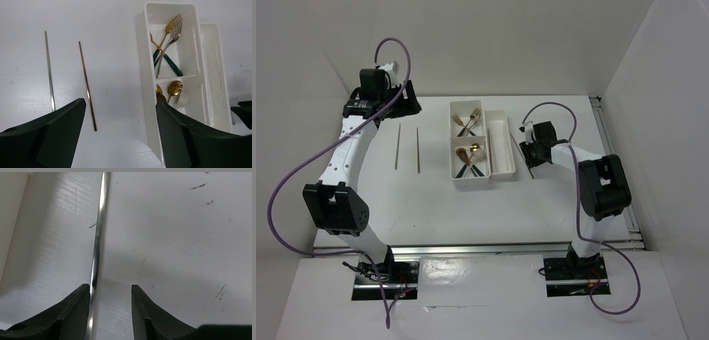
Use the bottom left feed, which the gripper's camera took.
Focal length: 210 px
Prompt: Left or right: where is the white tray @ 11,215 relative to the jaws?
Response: Left

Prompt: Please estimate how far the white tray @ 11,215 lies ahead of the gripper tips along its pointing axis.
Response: 0.028 meters

